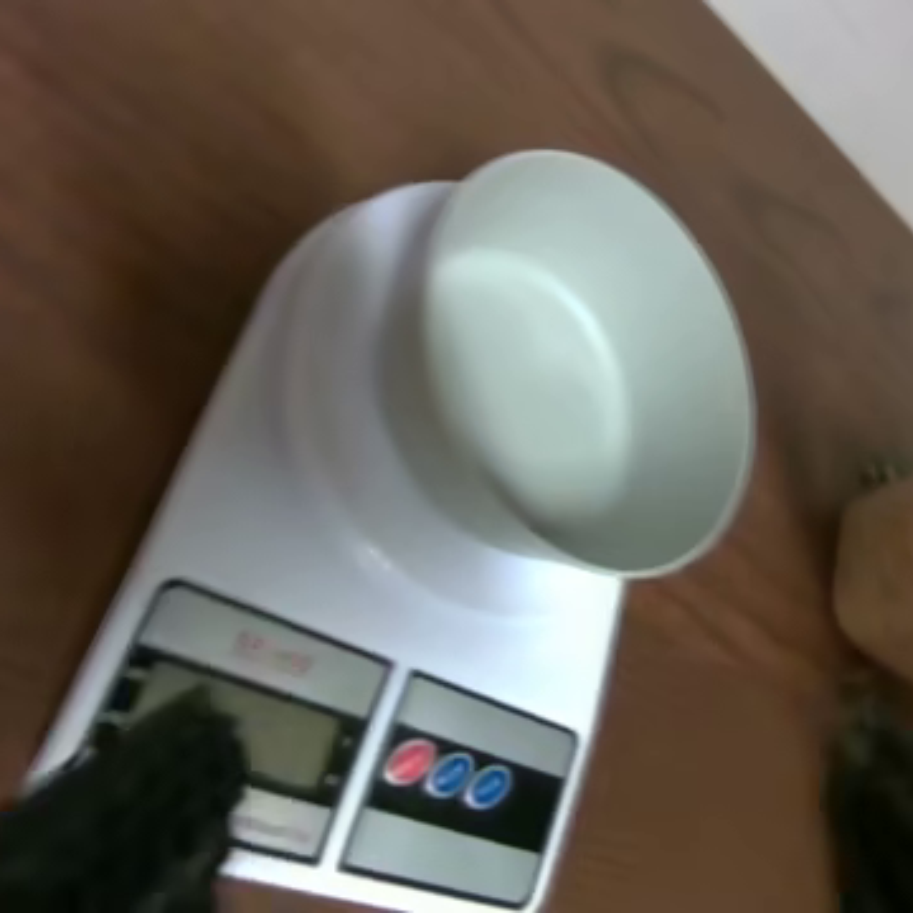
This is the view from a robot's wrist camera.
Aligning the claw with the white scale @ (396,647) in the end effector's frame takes 4.1 centimetres to the left and 8.0 centimetres down.
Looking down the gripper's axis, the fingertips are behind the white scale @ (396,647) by 11.6 centimetres.
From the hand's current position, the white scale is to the left.
